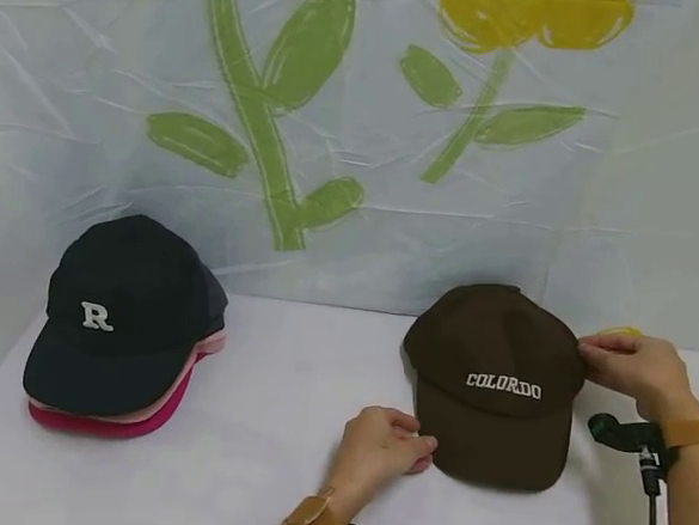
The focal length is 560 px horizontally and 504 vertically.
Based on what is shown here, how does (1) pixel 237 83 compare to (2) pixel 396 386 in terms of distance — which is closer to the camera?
(1) pixel 237 83

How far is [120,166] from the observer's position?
24.94 inches

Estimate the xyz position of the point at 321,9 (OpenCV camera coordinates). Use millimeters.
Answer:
(-26, -248, 497)

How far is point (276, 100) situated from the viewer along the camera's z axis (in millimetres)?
566

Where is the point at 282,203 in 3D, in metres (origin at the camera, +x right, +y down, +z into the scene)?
(-0.080, -0.077, 0.651)

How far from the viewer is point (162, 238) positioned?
1.959 ft

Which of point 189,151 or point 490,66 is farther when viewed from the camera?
point 189,151

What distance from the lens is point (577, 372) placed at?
647 mm

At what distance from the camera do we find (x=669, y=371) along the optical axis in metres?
0.560

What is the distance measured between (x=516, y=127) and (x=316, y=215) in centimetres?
23.5

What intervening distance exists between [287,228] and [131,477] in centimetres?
35.2

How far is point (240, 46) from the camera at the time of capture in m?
0.527

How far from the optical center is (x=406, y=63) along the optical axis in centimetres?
51.6

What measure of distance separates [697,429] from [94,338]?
561mm

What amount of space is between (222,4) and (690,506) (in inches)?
23.05

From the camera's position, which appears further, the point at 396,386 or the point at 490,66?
the point at 396,386

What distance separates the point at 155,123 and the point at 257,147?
0.114 meters

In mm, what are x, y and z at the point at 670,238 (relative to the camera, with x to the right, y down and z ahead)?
(332, -28, 630)

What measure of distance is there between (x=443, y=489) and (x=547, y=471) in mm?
109

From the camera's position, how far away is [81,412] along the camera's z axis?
1.838 feet

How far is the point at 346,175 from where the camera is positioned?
61.1cm
